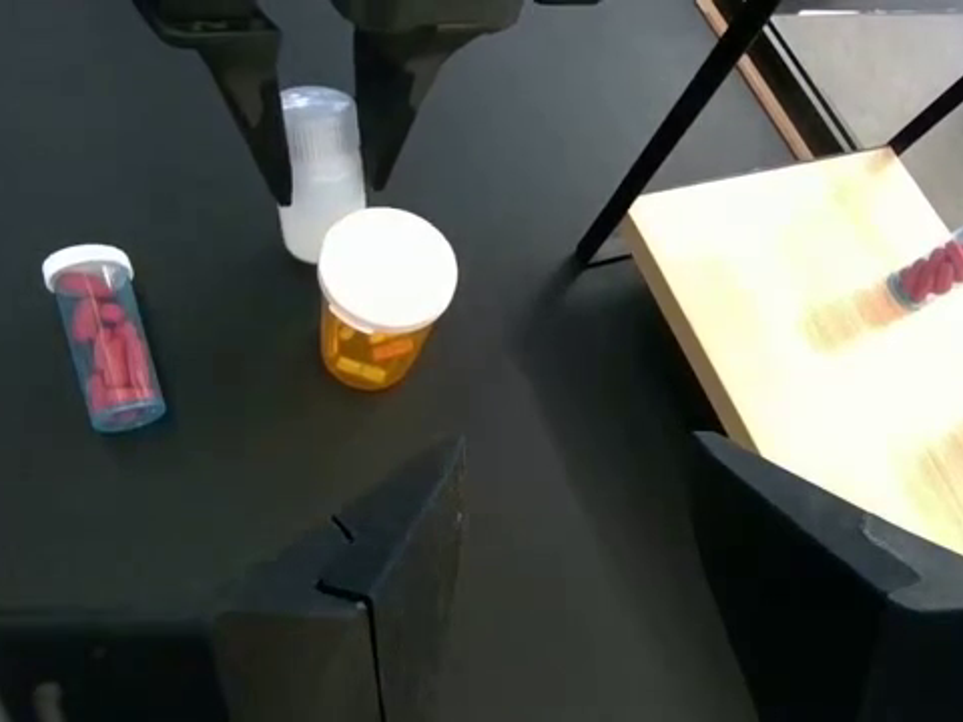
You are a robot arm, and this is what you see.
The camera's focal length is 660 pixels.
### Splitting the picture with one vertical line so the white cap near (x=388, y=263) and the red-pill bottle near (x=85, y=269) land on different sides, which side gets the red-pill bottle near (x=85, y=269): right or left?
Left

### To place a caption next to the red-pill bottle near (x=85, y=269) outside the gap between the red-pill bottle near (x=85, y=269) and the gripper, should it sit to the right or left of the red-pill bottle near (x=85, y=269)?
Left

